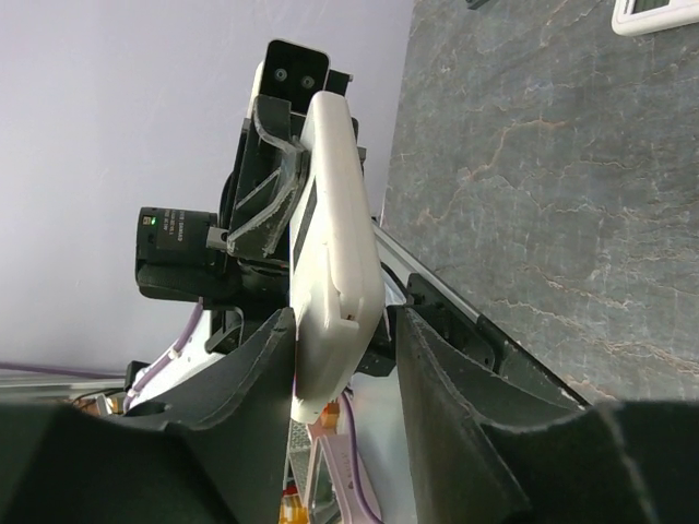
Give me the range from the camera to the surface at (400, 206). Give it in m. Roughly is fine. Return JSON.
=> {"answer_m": 0.66}
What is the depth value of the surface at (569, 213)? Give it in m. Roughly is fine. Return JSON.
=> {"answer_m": 0.35}
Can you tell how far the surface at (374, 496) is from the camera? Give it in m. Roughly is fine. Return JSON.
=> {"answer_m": 0.70}
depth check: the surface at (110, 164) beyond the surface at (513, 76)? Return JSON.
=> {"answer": true}
